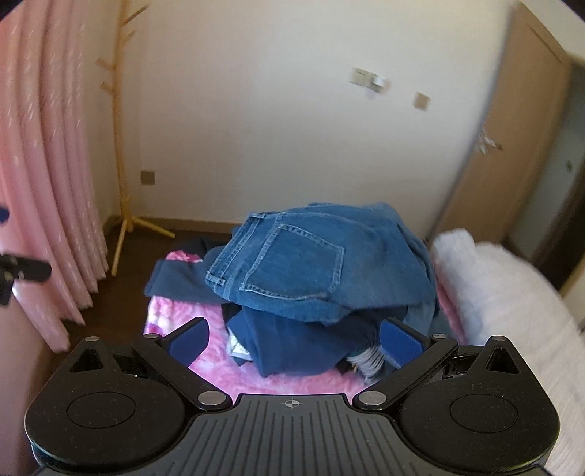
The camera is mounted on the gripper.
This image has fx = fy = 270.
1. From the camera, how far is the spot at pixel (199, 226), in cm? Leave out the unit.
164.0
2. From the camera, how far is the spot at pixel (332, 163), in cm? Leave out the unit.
142.7
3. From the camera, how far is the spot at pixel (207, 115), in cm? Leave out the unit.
124.1
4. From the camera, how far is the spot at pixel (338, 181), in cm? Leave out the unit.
149.8
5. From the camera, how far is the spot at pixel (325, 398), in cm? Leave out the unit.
5.8
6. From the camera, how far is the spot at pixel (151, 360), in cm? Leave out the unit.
7.1
